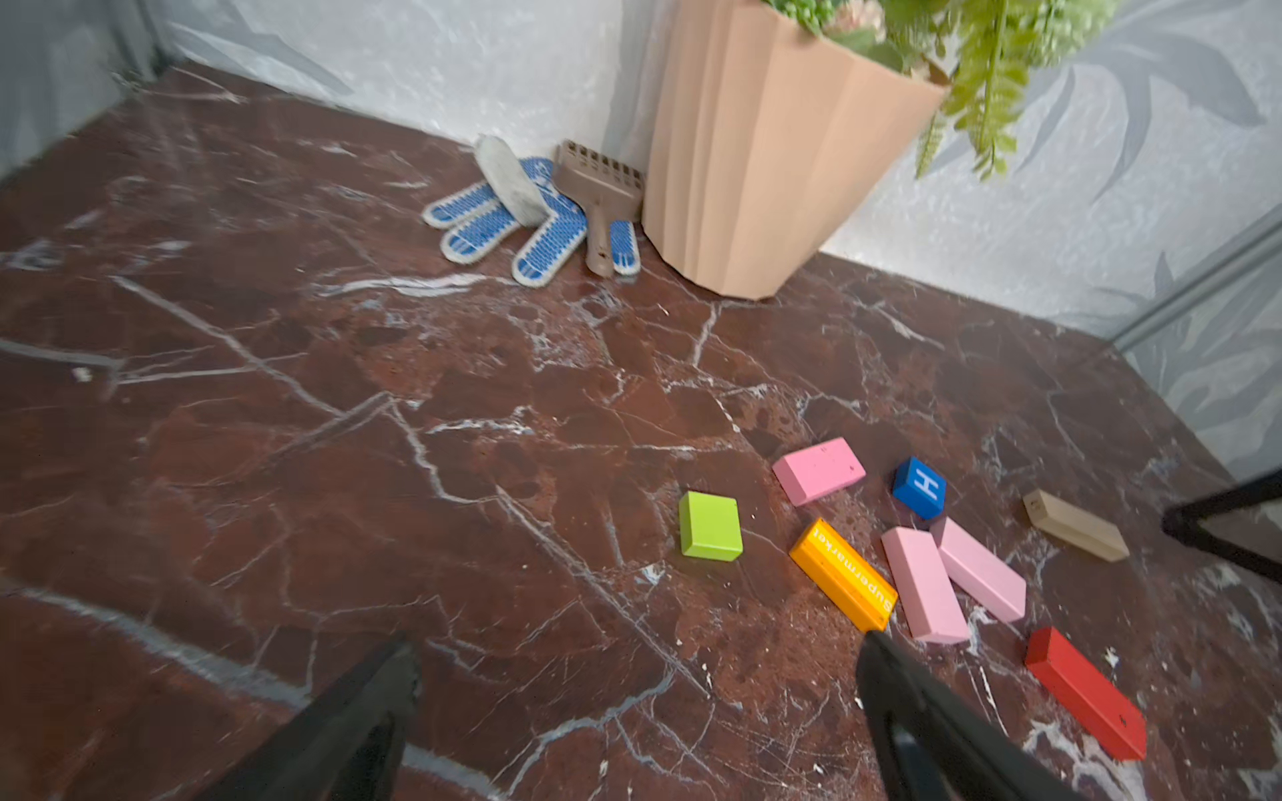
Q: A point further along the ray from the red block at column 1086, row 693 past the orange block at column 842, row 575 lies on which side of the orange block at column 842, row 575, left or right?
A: left
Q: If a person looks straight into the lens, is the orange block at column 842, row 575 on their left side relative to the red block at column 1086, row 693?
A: no
